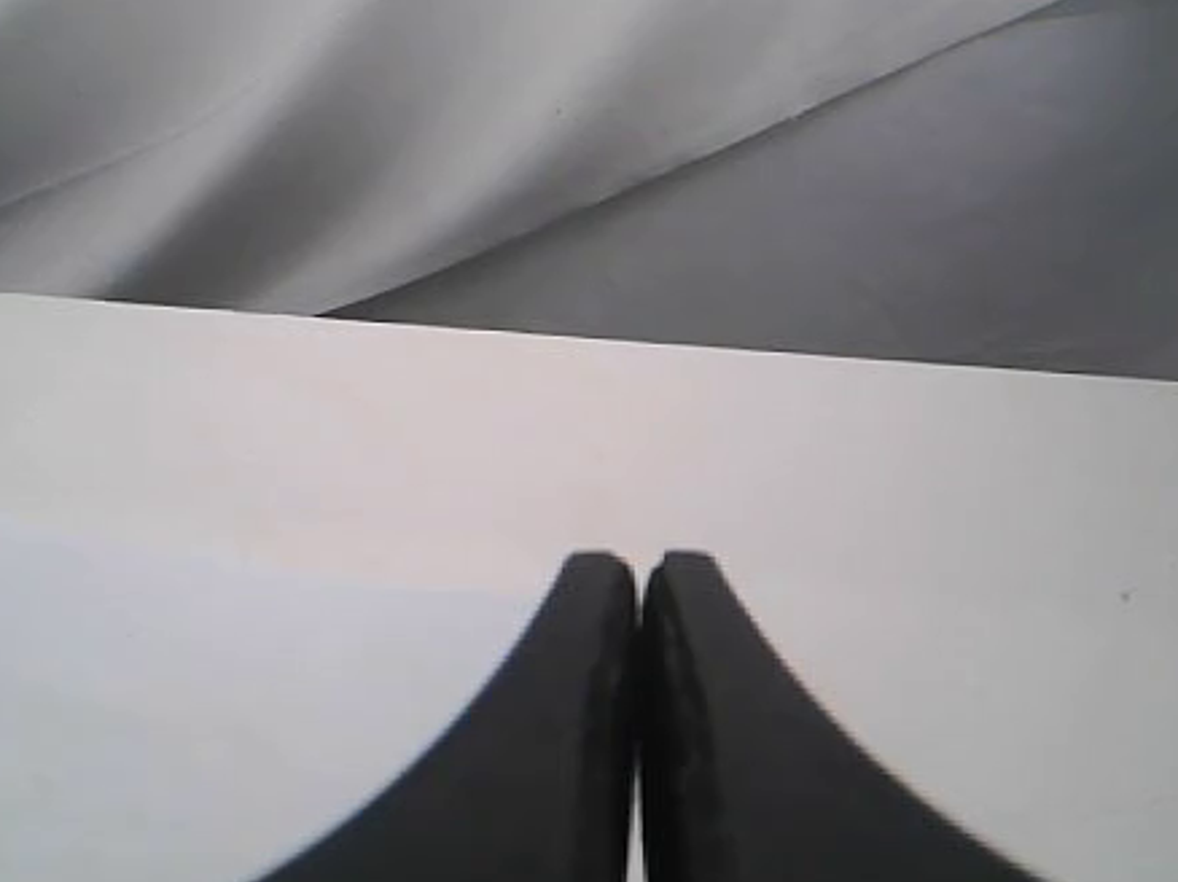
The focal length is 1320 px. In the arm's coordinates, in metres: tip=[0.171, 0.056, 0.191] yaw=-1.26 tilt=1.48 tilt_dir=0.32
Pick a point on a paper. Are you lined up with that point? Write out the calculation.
Paper: pixel (87, 754)
Spot straight below the gripper: below the image
Error right in the image: about -0.192 m
Error up in the image: about 0.256 m
Image right, in the arm's axes = (cos(yaw), sin(yaw)) = (cos(-1.26), sin(-1.26)) = (0.306, -0.952)
Image up, in the arm's axes = (-sin(yaw), cos(yaw)) = (0.952, 0.306)
Move = error right * image right + error up * image up = -0.192 * (0.306, -0.952) + 0.256 * (0.952, 0.306) = (0.185, 0.261) m
Goal = tip + move = (0.171, 0.056) + (0.185, 0.261) = (0.356, 0.317) m
Distance to move = sqrt(0.185^2 + 0.261^2) = 0.320 m
Lined up (within 0.02 m)? 0.320 >= 0.02, so no
